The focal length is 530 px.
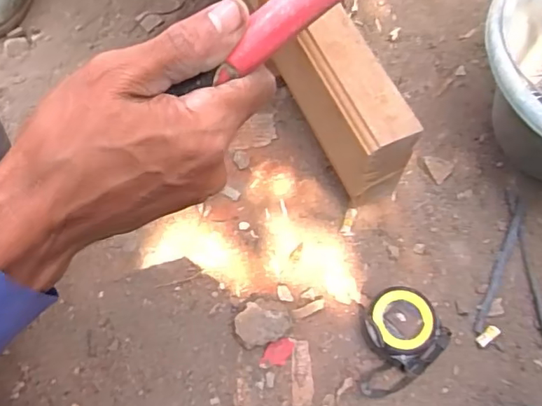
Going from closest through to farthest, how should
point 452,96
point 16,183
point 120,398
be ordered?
1. point 16,183
2. point 120,398
3. point 452,96

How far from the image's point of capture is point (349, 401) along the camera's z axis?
1.734 feet

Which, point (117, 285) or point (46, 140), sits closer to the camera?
point (46, 140)

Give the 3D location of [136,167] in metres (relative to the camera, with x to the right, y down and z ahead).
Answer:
(-0.062, -0.016, 0.244)

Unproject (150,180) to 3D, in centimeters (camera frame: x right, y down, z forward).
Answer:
(-5.6, -1.1, 25.1)

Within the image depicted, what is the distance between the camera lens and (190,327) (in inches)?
22.02

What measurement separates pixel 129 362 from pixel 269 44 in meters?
0.413

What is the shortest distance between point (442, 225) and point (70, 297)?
16.22 inches

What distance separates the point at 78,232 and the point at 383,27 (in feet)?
1.828

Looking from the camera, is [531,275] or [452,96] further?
[452,96]

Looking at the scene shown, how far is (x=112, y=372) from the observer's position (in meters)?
0.545

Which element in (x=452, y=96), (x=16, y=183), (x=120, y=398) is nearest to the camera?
(x=16, y=183)

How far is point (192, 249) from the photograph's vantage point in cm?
58.5

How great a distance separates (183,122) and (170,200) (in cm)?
4.4

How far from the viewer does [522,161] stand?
2.012 feet

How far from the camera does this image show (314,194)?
619 mm

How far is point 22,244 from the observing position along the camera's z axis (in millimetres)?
236

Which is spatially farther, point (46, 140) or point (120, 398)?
point (120, 398)

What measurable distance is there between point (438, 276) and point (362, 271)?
0.263 ft

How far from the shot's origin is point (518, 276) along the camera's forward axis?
561mm

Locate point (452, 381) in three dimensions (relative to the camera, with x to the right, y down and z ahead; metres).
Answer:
(0.179, 0.176, 0.526)

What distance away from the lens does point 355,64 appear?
0.504 meters

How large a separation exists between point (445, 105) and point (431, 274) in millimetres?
215
